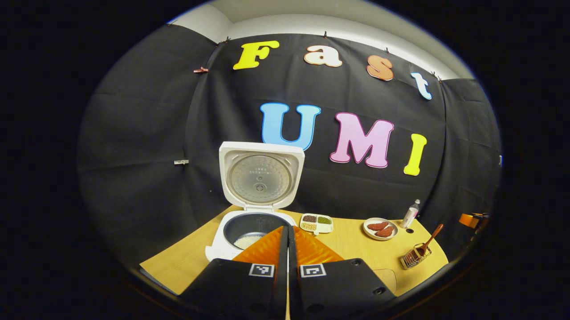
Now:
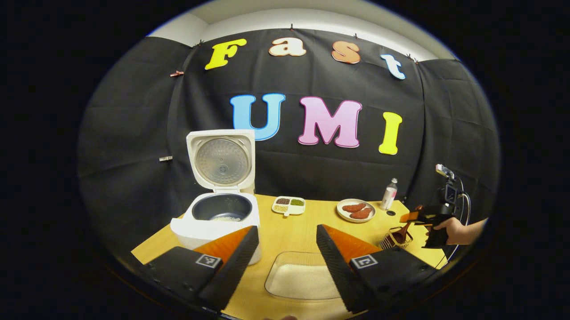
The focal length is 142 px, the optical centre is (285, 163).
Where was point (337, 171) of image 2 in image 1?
[364, 190]
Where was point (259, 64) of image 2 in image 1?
[294, 70]
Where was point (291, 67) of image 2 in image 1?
[326, 78]
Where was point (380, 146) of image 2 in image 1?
[405, 167]
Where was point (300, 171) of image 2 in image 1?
[328, 189]
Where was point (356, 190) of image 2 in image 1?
[378, 209]
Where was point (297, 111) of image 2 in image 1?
[331, 126]
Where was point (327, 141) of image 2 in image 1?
[358, 160]
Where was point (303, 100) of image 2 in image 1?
[338, 116]
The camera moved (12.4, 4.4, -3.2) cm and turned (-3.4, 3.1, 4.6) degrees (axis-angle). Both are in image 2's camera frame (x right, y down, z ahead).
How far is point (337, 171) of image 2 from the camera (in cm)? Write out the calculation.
Match in image 1: (364, 190)
Lens distortion: too large to triangulate
Depth ≈ 76.4 cm
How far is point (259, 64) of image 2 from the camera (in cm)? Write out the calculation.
Match in image 1: (294, 70)
Lens distortion: too large to triangulate
Depth ≈ 66.2 cm
